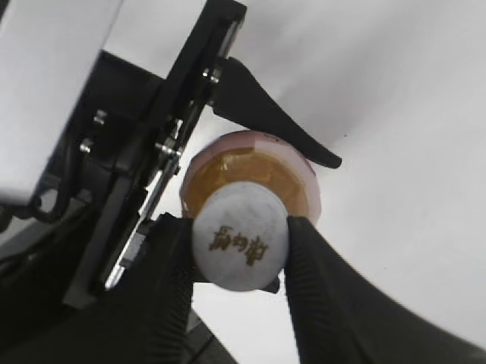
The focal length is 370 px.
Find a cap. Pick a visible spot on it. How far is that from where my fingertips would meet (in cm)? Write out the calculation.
Where the fingertips would meet: at (241, 246), depth ≈ 12.1 cm
Cap: at (240, 235), depth ≈ 10.8 cm
Forward = object depth − fingertip depth = 10.8 − 12.1 = -1.3 cm
Right of the fingertips ≈ 0.0 cm
Down from the fingertips ≈ -0.6 cm
Straight-line distance = √(forward² + right² + down²) = √((-1.3)² + 0.0² + (-0.6)²) = 1.4 cm
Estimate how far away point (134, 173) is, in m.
0.147
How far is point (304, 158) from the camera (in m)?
0.165
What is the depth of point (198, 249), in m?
0.108
